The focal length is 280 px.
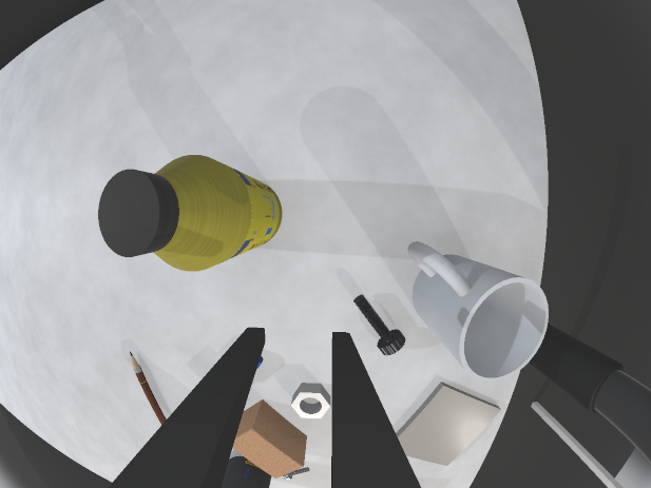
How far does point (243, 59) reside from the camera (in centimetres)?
21.7

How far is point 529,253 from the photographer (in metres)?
0.230

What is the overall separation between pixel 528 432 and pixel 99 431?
2195 millimetres

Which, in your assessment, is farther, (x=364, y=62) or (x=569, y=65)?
(x=569, y=65)

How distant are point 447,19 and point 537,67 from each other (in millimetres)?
1506

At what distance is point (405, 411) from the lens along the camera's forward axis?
0.248 m

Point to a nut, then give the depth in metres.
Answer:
(307, 407), 0.241 metres

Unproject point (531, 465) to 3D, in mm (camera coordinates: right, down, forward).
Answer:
(1605, 1729, 1270)

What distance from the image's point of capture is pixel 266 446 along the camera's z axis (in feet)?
0.669

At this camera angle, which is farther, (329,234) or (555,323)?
(555,323)

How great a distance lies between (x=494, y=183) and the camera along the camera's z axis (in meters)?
0.224

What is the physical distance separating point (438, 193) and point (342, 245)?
9.5 centimetres

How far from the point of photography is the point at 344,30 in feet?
0.697

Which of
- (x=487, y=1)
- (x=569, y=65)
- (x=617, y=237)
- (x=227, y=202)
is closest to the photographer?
(x=227, y=202)

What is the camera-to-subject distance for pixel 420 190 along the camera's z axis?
0.744ft

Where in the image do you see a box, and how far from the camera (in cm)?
[270,441], 20.6 cm

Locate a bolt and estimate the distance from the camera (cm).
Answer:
(388, 338), 22.4 cm

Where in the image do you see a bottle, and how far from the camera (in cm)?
(199, 213), 10.3 cm

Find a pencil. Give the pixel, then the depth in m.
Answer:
[148, 390], 0.245 m

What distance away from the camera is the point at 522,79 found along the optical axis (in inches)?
8.33

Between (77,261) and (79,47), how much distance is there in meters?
0.299

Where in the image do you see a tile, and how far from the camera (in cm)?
(445, 425), 24.2 cm

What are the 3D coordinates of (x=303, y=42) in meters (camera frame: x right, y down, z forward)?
(-0.021, -0.188, 0.215)
